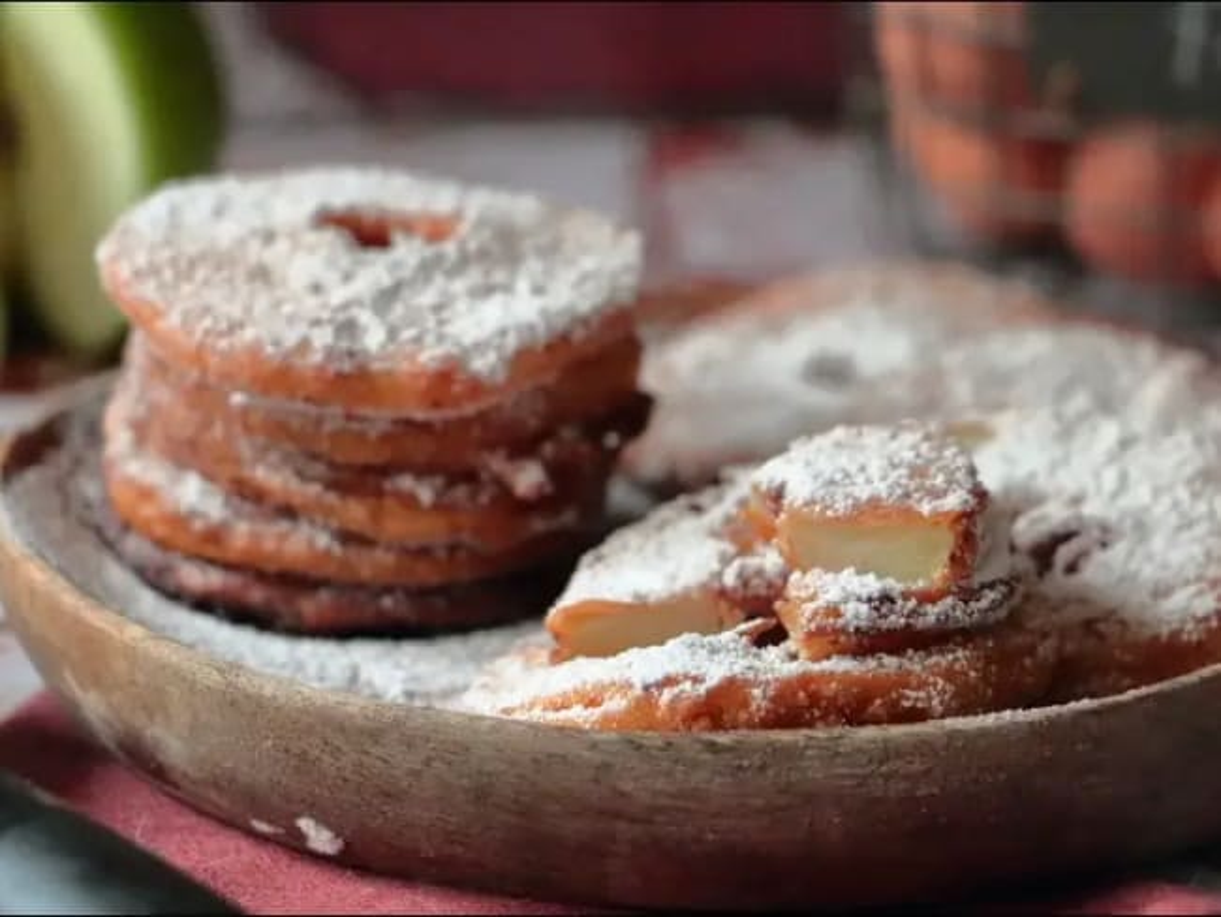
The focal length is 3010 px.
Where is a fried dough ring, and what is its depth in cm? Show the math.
Pixel: (774, 683)
Edge pixels: (470, 699), (1050, 671)
Size in the image = sqrt((1050 - 470)^2 + (699 - 671)^2) = 581 px
Actual size: about 7.5 cm
Depth = focal length * actual size / size in the image = 3010 * 7.5 / 581 = 38.9 cm
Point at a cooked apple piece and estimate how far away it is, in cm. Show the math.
Pixel: (872, 506)
Edge pixels: (752, 491), (977, 519)
Size in the image = sqrt((977 - 752)^2 + (519 - 491)^2) = 227 px
Actual size: about 3.1 cm
Depth = focal length * actual size / size in the image = 3010 * 3.1 / 227 = 41.1 cm
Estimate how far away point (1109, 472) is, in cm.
45.6
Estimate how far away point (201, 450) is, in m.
0.461
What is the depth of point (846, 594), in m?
0.393
